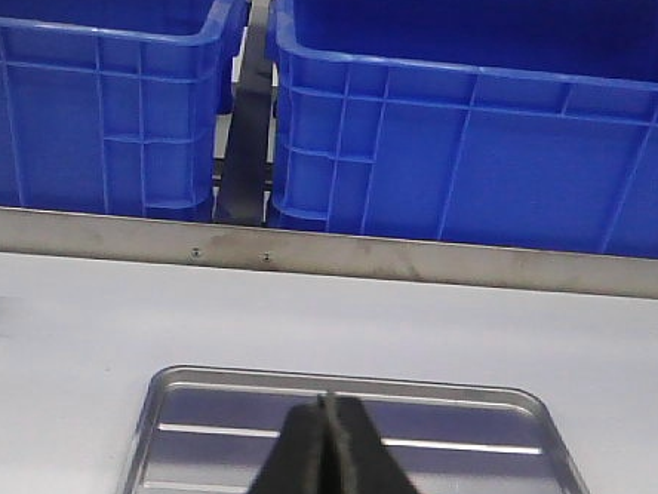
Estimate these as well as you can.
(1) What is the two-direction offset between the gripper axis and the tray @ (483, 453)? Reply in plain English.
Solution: You'd move 91 millimeters to the right and 176 millimeters down.
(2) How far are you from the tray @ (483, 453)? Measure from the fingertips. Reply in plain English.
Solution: About 318 millimeters straight-line.
